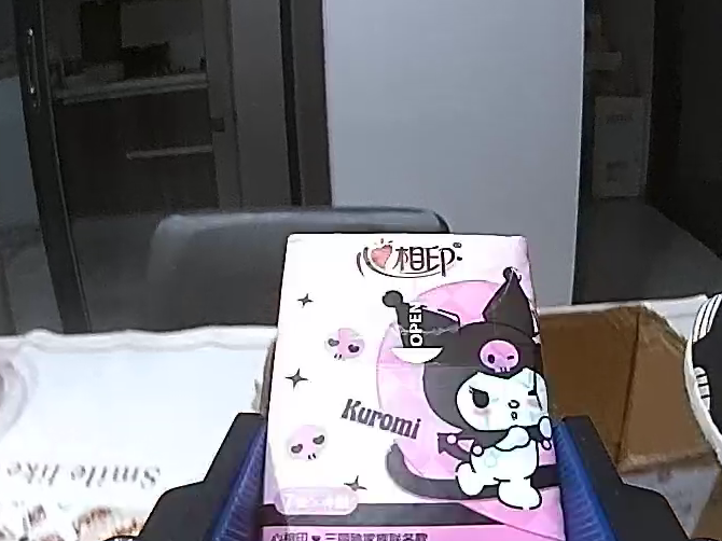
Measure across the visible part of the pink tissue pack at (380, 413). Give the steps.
True size ≈ 4.9 cm
Edge pixels: (267, 413), (550, 413)
Size in pixels = 550 − 267 = 283 px
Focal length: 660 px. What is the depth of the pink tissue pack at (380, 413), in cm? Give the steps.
Distance from the camera = focal length × true size / size in pixels = 660 × 4.9 / 283 = 11.4 cm
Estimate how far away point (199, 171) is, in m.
3.309
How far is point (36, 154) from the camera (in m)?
1.492
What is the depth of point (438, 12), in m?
1.380
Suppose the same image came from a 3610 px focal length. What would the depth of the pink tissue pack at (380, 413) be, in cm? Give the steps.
Distance from the camera = focal length × true size / size in pixels = 3610 × 4.9 / 283 = 62.5 cm
